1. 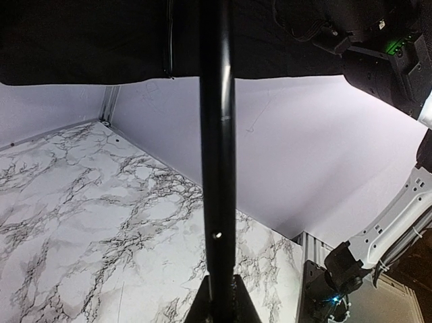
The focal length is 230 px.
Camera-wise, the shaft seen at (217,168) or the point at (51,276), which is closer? The shaft seen at (217,168)
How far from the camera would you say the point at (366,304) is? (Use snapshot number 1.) 43.3 cm
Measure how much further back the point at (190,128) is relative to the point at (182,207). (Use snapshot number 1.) 12.8 cm
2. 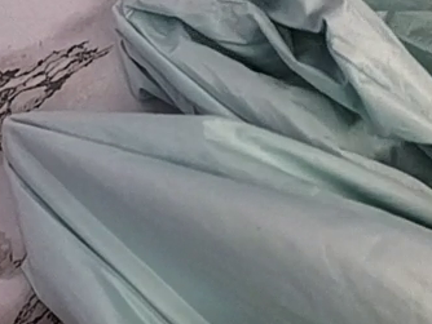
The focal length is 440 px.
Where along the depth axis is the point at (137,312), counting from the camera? 10.3 cm
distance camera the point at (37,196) 11.9 cm
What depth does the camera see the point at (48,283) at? 11.2 cm
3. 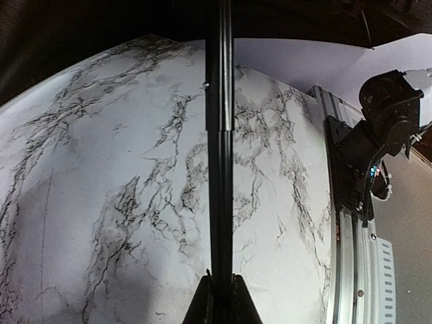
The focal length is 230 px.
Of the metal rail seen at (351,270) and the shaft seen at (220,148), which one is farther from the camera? The metal rail
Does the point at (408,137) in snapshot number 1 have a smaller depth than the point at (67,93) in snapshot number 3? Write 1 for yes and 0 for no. 0
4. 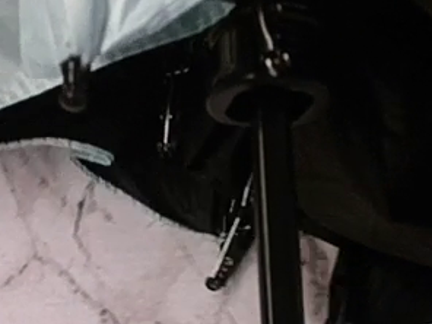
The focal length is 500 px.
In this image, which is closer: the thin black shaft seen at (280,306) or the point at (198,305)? The thin black shaft seen at (280,306)
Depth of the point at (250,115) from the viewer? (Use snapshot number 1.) 55.7 cm
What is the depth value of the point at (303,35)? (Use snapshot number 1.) 14.5 cm
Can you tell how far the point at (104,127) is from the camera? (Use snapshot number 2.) 11.3 cm
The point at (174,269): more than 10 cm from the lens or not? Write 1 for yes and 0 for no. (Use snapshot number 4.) 1
